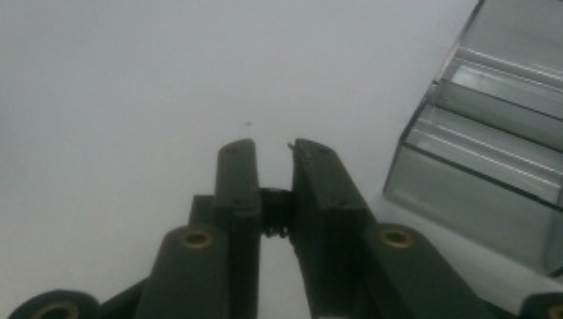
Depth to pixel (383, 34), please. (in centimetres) about 25.0cm
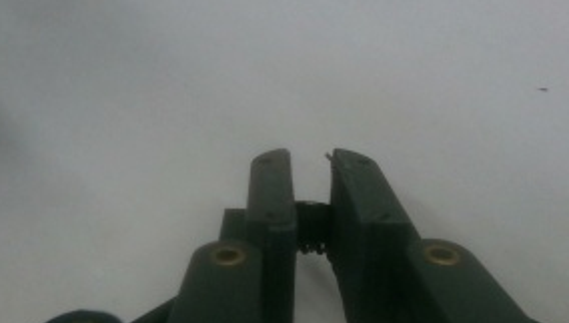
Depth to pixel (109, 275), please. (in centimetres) about 12.4cm
